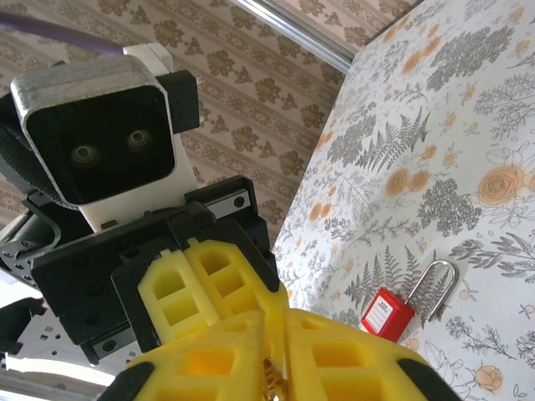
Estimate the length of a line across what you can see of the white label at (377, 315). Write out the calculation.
Actual size ~ 2.9 cm
Edge pixels: (371, 326), (386, 302)
Size in the image = sqrt((386 - 371)**2 + (326 - 302)**2) = 28 px
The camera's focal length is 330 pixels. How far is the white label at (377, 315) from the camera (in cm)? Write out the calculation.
Distance = focal length * actual size / size in the image = 330 * 2.9 / 28 = 34.2 cm
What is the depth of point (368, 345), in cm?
6.9
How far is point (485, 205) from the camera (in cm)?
29.7
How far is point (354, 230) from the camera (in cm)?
47.9
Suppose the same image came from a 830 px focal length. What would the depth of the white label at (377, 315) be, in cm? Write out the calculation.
Distance = focal length * actual size / size in the image = 830 * 2.9 / 28 = 86.0 cm
